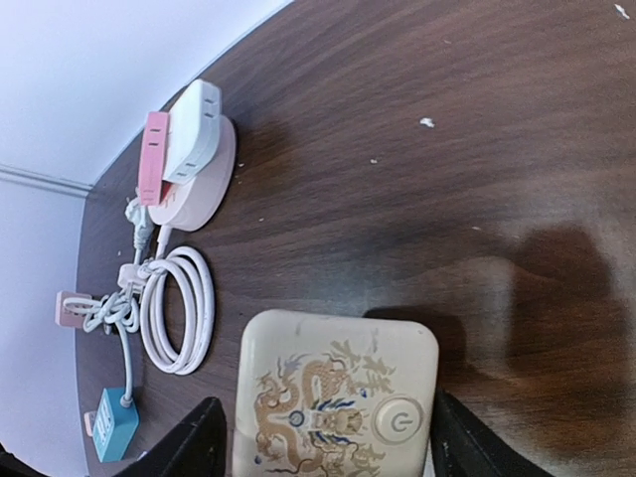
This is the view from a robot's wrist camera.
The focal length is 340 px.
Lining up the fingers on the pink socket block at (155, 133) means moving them 121 millimeters to the left and 69 millimeters up.
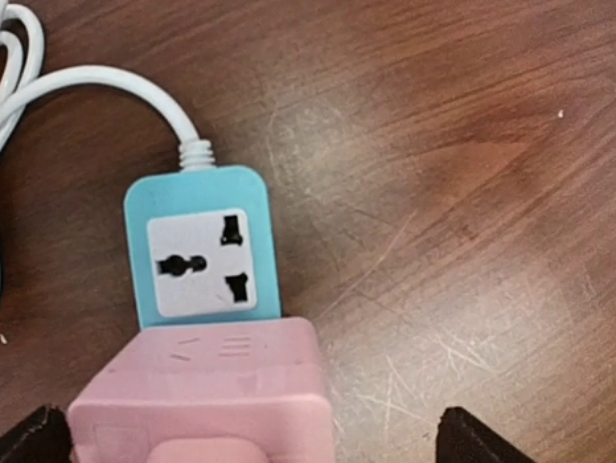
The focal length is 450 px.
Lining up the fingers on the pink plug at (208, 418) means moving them 9 millimeters to the left and 12 millimeters up.
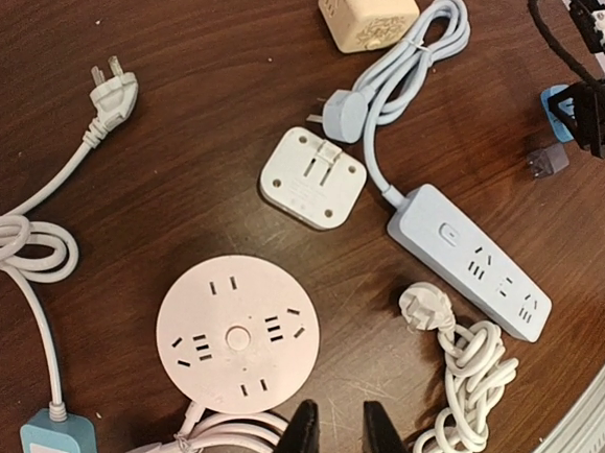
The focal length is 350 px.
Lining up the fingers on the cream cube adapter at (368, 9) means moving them 19 millimeters to the right and 143 millimeters up.
